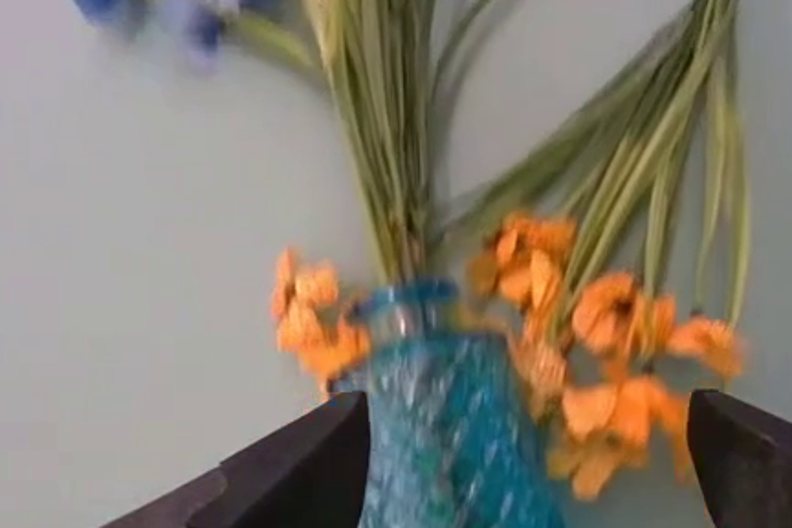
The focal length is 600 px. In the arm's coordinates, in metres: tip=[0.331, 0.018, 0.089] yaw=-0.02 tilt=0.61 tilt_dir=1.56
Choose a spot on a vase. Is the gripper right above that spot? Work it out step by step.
Vase: pixel (462, 523)
Where the gripper would land: (515, 438)
Offset right in the picture ≈ -0.015 m
Offset up in the picture ≈ -0.022 m
Picture right, in the arm's axes = (cos(yaw), sin(yaw)) = (cos(-0.02), sin(-0.02)) = (1.000, -0.020)
Picture up, in the arm's axes = (-sin(yaw), cos(yaw)) = (0.020, 1.000)
Move = offset right × picture right + offset up × picture up = -0.015 × (1.000, -0.020) + (-0.022) × (0.020, 1.000) = (-0.015, -0.022) m
New position = tip + move = (0.331, 0.018) + (-0.015, -0.022) = (0.316, -0.004) m
Distance to move = √((-0.015)² + (-0.022)²) = 0.027 m
Lined up (within 0.02 m)? 0.027 ≥ 0.02, so no
